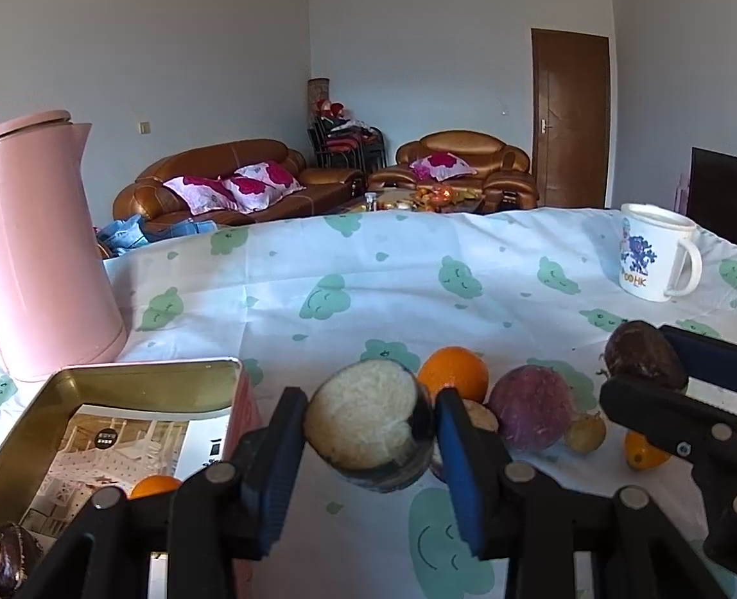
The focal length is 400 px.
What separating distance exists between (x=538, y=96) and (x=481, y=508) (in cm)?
448.6

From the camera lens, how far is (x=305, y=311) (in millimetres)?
376

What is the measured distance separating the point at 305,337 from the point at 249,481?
0.853 ft

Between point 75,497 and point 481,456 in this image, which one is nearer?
point 481,456

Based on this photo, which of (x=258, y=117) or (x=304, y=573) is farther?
(x=258, y=117)

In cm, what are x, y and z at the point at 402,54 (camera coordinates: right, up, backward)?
(38.0, 274.2, -376.8)

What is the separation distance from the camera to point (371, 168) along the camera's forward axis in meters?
4.05

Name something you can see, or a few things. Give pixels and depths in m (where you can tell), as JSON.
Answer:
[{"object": "halved dark fruit", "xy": [366, 425], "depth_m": 0.101}, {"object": "small orange fruit", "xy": [642, 451]}, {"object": "pink kettle", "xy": [33, 251]}, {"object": "purple fruit", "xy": [530, 406], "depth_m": 0.183}, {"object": "printed leaflet", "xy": [126, 454], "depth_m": 0.200}, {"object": "small yellowish fruit", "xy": [586, 433], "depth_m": 0.189}]

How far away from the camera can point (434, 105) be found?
3.91 metres

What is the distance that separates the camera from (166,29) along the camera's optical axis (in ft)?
7.32

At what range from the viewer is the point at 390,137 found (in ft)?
13.81

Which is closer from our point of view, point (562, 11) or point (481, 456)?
point (481, 456)

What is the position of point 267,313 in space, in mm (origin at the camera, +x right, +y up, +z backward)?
(-98, -14, -371)

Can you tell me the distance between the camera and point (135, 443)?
209 millimetres

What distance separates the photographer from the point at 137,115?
2248mm

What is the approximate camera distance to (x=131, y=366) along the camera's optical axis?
21.6 centimetres

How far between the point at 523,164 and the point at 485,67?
3.935 feet

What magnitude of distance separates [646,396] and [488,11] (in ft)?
15.19
